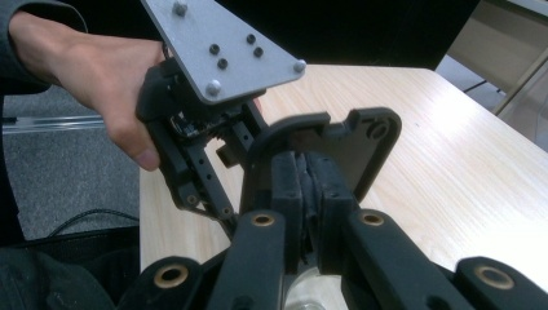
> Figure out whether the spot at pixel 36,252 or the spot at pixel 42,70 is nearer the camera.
spot at pixel 42,70
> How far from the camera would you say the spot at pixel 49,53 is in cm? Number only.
17.4
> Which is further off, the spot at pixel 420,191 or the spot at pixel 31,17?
spot at pixel 420,191
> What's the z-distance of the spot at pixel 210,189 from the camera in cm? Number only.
16.3
